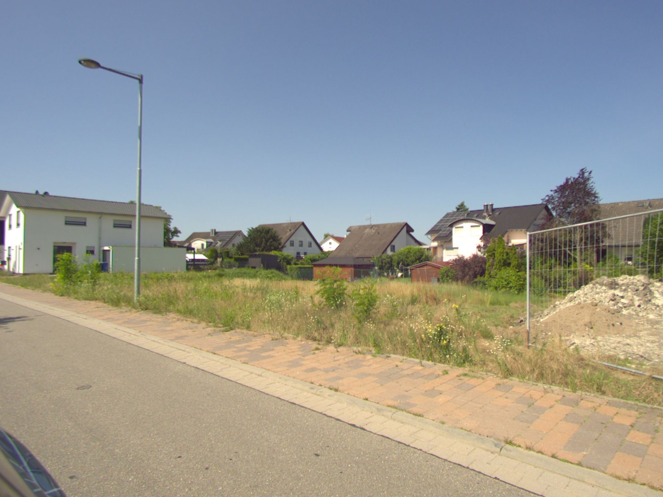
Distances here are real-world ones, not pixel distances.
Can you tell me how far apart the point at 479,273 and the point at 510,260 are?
3400 mm

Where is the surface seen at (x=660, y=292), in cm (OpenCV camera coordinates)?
(1186, 154, 1453)

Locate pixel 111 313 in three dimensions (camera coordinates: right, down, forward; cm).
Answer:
(-550, 160, 1078)

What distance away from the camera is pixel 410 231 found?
237 feet

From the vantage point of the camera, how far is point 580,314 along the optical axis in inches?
399

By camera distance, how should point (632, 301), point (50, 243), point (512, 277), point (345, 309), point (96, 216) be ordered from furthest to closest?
point (96, 216), point (50, 243), point (512, 277), point (632, 301), point (345, 309)

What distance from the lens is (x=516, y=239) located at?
52935 millimetres

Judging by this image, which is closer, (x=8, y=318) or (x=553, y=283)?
(x=8, y=318)

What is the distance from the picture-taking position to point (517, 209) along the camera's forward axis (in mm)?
57445

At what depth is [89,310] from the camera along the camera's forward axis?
39.1ft

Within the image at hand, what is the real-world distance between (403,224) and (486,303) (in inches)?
1887

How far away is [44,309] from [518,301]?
79.5 feet

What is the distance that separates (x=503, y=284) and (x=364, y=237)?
4499 cm

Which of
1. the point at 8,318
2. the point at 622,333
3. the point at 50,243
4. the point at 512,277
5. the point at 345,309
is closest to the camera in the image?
the point at 345,309

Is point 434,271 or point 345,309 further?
point 434,271

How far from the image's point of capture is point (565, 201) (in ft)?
99.2

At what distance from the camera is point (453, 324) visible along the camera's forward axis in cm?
1537

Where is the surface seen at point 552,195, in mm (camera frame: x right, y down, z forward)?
(16487, -3879, 30381)

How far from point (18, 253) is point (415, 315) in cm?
4124

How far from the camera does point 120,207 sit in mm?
45106

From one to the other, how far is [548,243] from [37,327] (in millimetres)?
33730

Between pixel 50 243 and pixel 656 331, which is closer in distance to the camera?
pixel 656 331

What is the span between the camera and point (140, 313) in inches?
420
